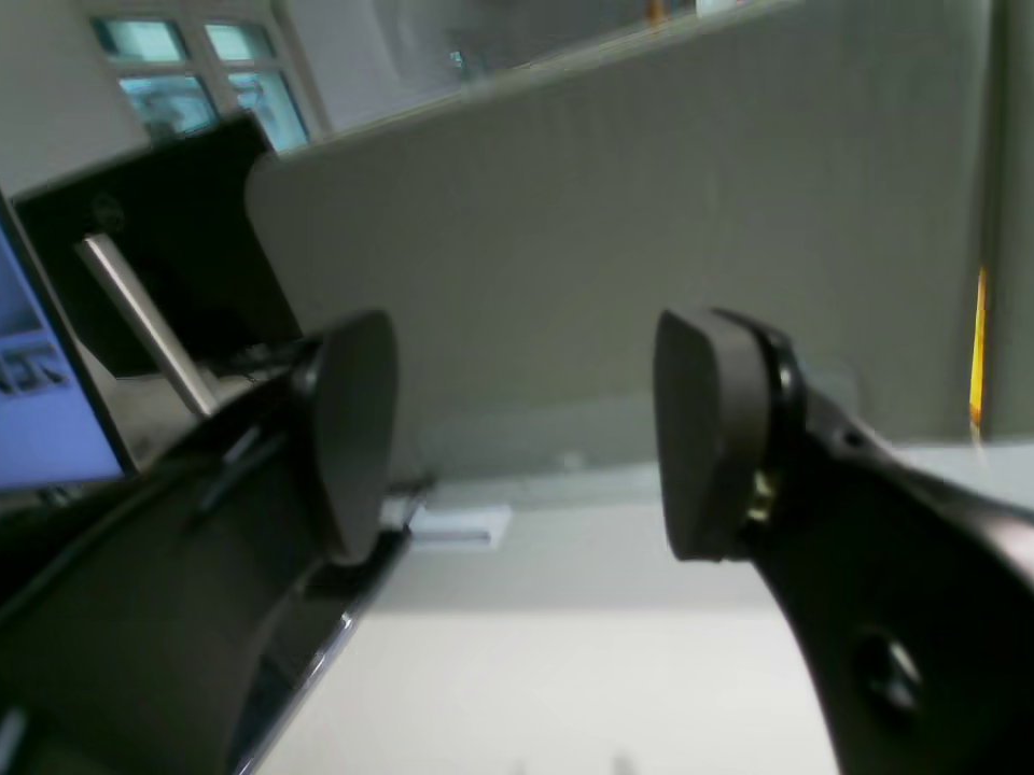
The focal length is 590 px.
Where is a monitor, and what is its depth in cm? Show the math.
Position in the image: (158, 197)
Edge pixels: (133, 154), (208, 365)
Apparent span = sqrt((208 - 133)^2 + (365 - 154)^2) = 224 px
Actual span ≈ 42.5 cm
Distance = focal length * actual span / apparent span = 590 * 42.5 / 224 = 111.9 cm
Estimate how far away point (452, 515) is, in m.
0.771
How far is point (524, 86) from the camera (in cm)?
56.3
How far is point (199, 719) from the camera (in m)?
0.067
